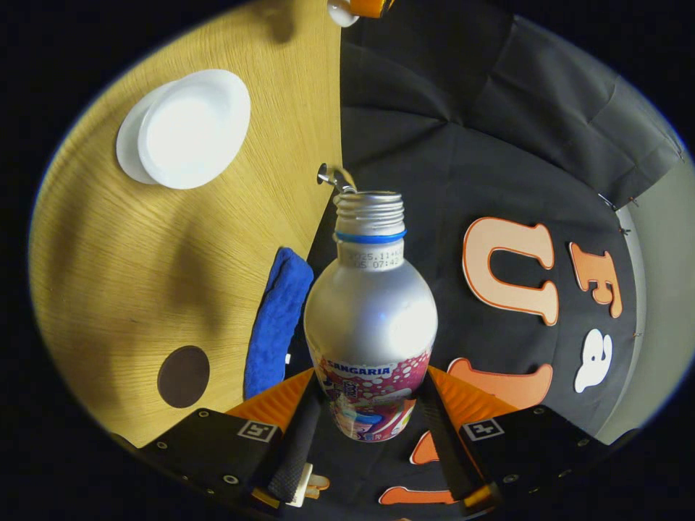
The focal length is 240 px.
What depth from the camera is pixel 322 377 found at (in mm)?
102

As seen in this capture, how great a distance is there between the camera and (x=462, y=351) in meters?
0.35

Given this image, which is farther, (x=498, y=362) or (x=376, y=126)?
(x=376, y=126)

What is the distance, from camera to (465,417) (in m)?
0.07

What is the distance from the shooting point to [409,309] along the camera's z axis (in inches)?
3.32

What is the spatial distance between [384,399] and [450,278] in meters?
0.36

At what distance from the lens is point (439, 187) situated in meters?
0.47

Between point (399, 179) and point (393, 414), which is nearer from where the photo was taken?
point (393, 414)

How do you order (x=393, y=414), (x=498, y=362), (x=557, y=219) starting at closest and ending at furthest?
(x=393, y=414), (x=498, y=362), (x=557, y=219)

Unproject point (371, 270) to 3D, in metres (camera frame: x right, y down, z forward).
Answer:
(0.009, 0.005, 0.087)

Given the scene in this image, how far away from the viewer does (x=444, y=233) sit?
443 millimetres

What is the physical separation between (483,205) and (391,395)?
499 millimetres

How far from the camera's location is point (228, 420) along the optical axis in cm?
6.5

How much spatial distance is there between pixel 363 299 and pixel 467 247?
0.41 m

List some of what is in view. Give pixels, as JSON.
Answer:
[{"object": "teacup", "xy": [192, 130]}, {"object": "cloth", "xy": [276, 322]}, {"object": "water bottle", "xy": [371, 311]}, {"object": "coaster", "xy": [183, 376]}]

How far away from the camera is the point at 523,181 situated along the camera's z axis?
1.409 ft

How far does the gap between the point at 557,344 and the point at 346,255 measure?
0.55 m

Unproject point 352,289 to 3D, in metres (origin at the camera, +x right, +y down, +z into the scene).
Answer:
(0.002, 0.012, 0.086)
